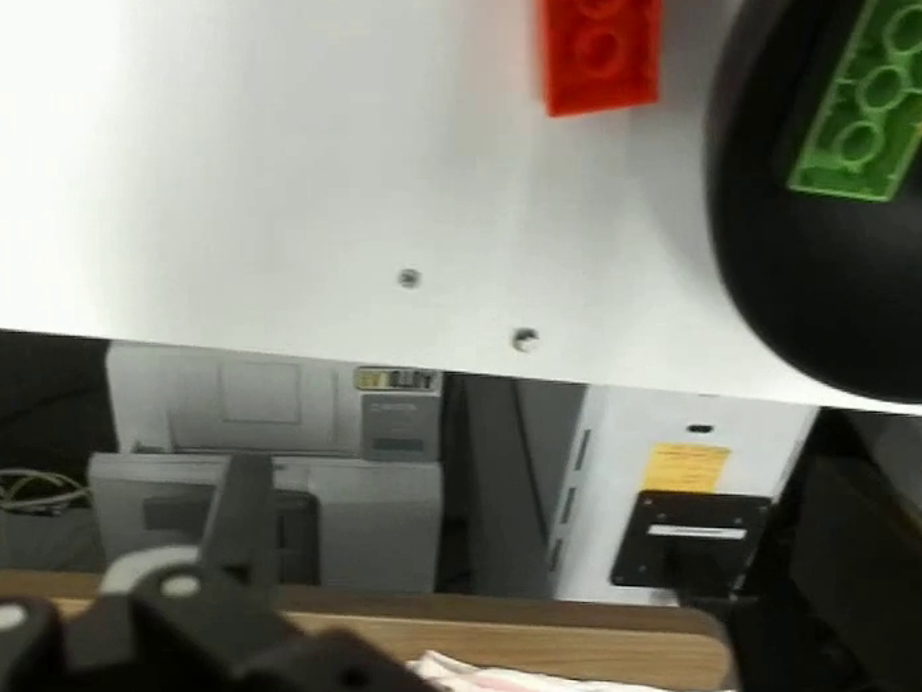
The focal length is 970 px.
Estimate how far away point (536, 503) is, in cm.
113.1
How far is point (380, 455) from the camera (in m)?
1.188
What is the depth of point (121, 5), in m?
0.287
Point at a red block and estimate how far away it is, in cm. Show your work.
Position in the image: (622, 56)
Edge pixels: (544, 41), (659, 41)
Size in pixels = 659 - 544 = 115 px
Real size ~ 3.2 cm
Depth = focal length * real size / size in pixels = 970 * 3.2 / 115 = 27.0 cm
